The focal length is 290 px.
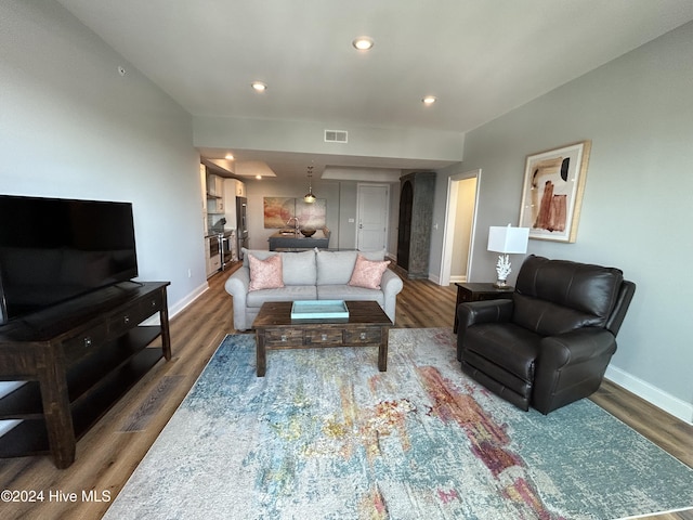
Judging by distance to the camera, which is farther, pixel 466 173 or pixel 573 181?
pixel 466 173

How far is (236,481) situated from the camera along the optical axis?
144 cm

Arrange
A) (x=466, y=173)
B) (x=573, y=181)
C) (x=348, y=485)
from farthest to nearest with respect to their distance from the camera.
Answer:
(x=466, y=173), (x=573, y=181), (x=348, y=485)

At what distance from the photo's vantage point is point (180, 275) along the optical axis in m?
3.85

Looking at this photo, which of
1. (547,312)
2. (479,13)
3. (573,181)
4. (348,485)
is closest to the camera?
(348,485)

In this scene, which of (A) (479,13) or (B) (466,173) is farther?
(B) (466,173)

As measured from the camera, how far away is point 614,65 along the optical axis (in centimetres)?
244

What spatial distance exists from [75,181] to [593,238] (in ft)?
14.3

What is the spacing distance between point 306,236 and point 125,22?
14.3ft

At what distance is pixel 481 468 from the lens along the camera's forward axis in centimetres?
156

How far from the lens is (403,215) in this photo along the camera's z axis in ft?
21.9

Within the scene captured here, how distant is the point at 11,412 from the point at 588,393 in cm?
353

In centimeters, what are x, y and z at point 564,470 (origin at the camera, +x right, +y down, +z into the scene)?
(118, 114, 156)

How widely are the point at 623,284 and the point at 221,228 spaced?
695 cm

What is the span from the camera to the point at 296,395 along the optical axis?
2.13 metres

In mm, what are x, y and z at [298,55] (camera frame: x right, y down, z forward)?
(-417, -1768, 2492)

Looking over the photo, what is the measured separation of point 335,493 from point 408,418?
0.72m

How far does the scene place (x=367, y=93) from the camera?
3.22 metres

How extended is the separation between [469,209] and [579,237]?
313 cm

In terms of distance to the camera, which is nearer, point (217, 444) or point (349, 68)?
point (217, 444)

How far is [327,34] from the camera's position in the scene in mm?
2188

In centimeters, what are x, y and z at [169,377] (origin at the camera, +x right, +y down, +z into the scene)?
(-143, 95, 233)

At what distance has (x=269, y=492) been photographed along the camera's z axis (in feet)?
4.55
